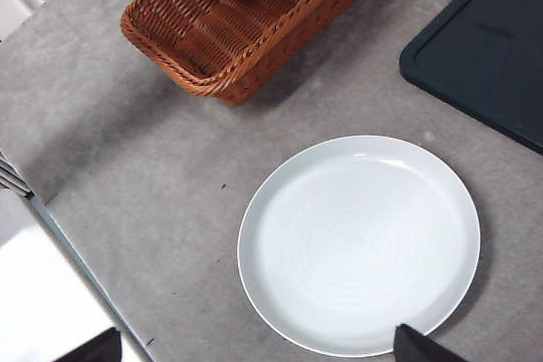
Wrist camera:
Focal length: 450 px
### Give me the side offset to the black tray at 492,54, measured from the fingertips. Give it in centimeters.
right by 20.1 cm

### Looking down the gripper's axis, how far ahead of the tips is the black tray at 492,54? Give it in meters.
0.312 m

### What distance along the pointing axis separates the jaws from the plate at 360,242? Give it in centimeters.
23.0 cm

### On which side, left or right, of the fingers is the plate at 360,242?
right

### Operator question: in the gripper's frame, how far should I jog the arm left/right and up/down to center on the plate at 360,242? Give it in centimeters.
right by 8.2 cm; down by 6.7 cm

